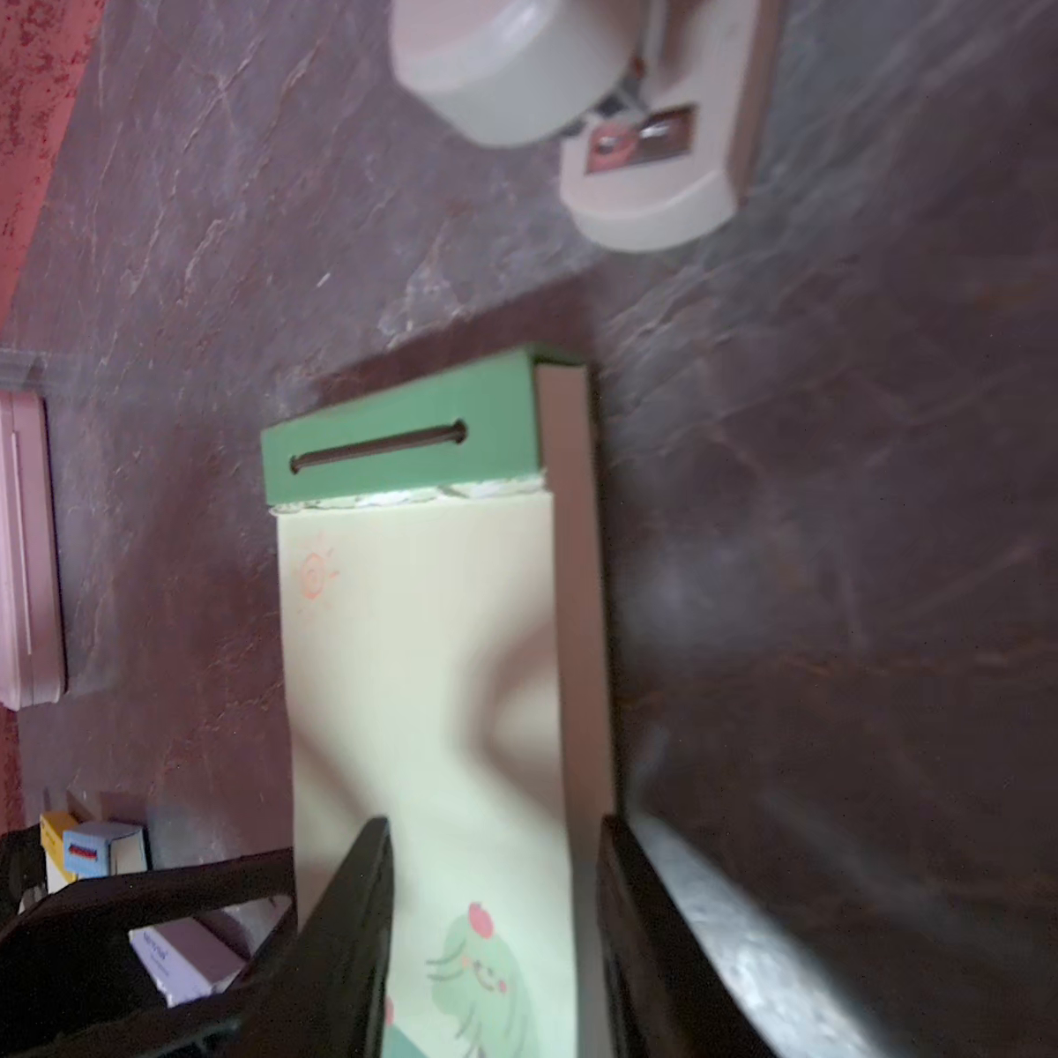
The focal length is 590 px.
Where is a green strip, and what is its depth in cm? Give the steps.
Pixel: (480, 394)
Edge pixels: (408, 383), (439, 485)
Size in pixels = sqrt((439 - 408)^2 + (485 - 383)^2) = 107 px
True size: about 2.0 cm
Depth = focal length * true size / size in pixels = 590 * 2.0 / 107 = 11.0 cm
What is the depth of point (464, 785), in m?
0.110
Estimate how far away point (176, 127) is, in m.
0.234
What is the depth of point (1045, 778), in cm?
6.7
